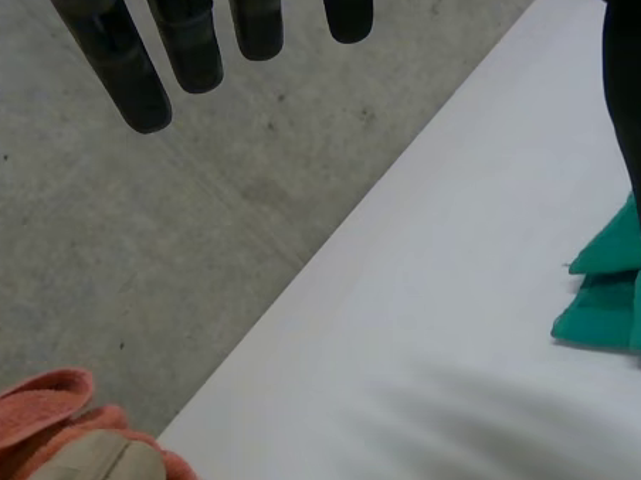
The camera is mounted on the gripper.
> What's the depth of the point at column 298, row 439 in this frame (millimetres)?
410 mm
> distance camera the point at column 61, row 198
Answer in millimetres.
615 mm
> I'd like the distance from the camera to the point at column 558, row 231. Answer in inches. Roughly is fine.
14 in
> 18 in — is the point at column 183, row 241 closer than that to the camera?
no
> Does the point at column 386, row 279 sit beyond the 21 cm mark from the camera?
yes
